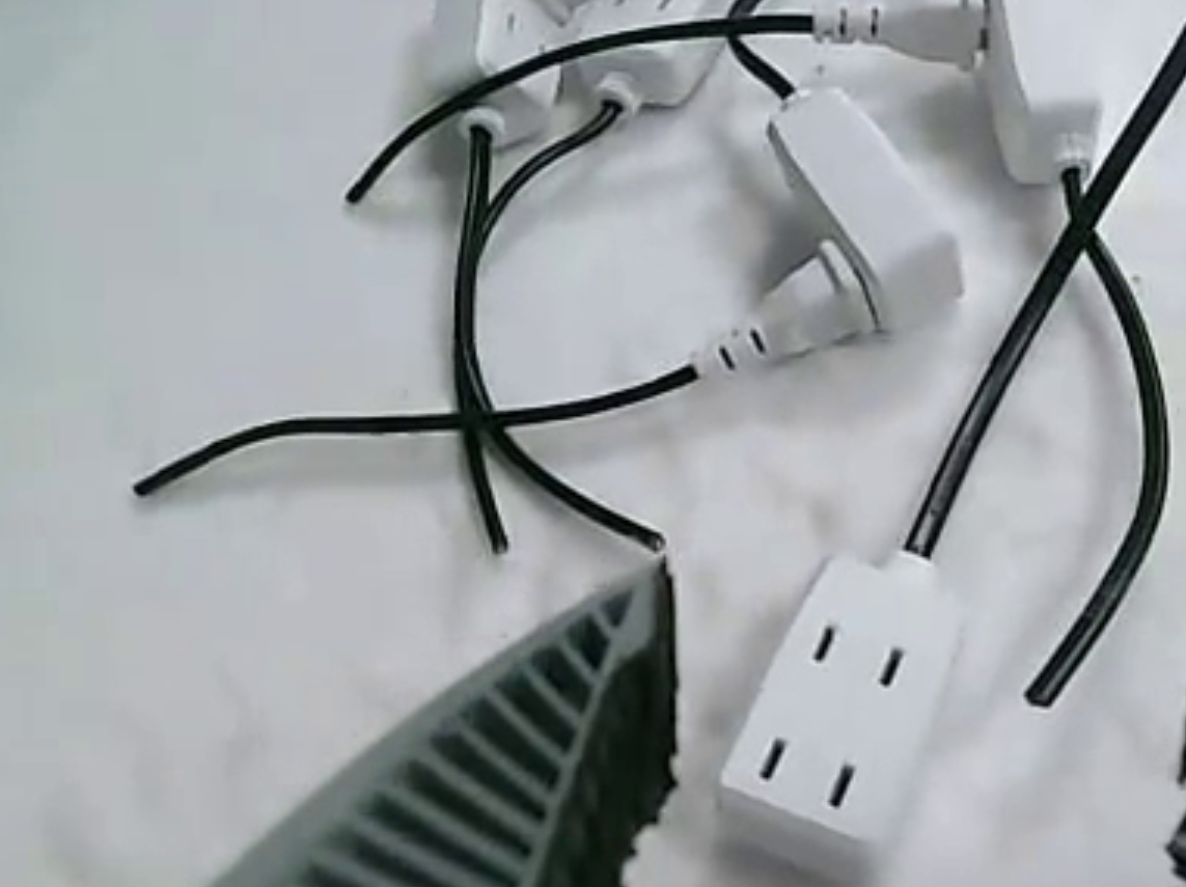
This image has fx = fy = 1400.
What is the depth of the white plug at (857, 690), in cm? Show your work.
Real size ≈ 5.7 cm
Edges: (783, 860), (916, 558)
Apparent size = √((916 − 783)² + (860 − 558)²) = 330 px
Distance from the camera = focal length × real size ÷ apparent size = 1400 × 5.7 ÷ 330 = 24.2 cm
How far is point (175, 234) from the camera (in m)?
0.355
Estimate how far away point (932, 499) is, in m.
0.266
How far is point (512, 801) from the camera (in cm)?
9.4
